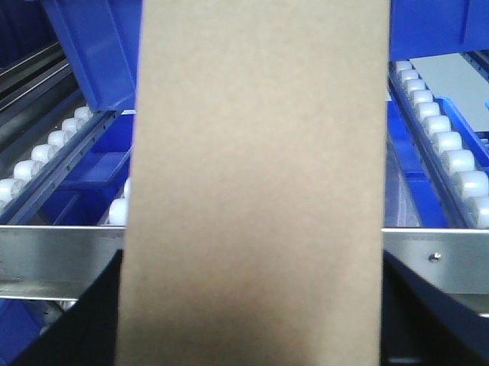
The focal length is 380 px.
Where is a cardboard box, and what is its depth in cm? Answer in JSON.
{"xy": [257, 152], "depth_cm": 8.0}
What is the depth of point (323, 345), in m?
0.078
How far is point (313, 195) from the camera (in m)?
0.079
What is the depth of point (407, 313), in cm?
8.8
